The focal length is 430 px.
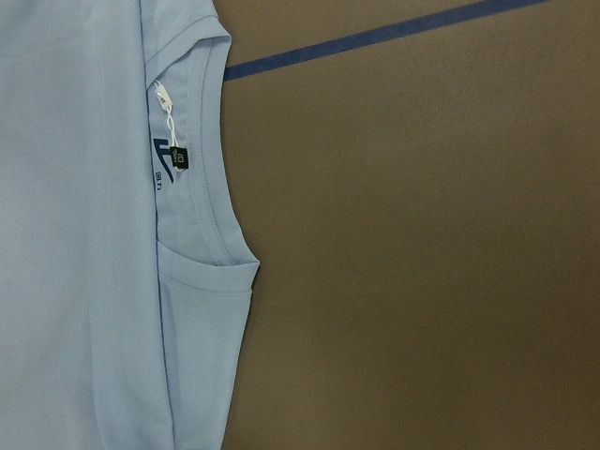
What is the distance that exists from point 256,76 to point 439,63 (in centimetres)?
11.8

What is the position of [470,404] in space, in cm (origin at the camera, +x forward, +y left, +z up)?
(23.4, -9.1, -9.8)

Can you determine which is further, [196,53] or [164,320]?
[196,53]

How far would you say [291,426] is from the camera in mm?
255

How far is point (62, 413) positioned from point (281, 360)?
0.518 ft

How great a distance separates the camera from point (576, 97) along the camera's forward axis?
0.799 ft

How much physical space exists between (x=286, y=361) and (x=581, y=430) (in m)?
0.16

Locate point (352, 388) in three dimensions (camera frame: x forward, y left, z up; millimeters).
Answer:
(250, -30, -95)

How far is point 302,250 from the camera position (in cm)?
26.9

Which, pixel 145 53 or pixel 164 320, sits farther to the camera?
pixel 145 53

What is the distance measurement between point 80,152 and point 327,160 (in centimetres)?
18.5

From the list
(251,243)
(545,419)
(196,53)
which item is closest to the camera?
(545,419)

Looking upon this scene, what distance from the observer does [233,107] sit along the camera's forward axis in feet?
0.97

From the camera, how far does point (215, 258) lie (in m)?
0.28

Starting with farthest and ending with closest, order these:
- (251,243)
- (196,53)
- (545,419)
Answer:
(196,53)
(251,243)
(545,419)

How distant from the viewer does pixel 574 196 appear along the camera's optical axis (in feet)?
0.78

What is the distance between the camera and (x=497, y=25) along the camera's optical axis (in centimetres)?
25.9

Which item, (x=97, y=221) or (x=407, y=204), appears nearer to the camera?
(x=407, y=204)

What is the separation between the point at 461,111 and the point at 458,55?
1.38 inches

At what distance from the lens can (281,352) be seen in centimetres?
26.3

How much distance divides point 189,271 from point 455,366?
0.17 m

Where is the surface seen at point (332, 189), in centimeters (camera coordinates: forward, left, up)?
(27.0, -1.9, 2.1)

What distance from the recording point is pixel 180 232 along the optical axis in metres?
0.29
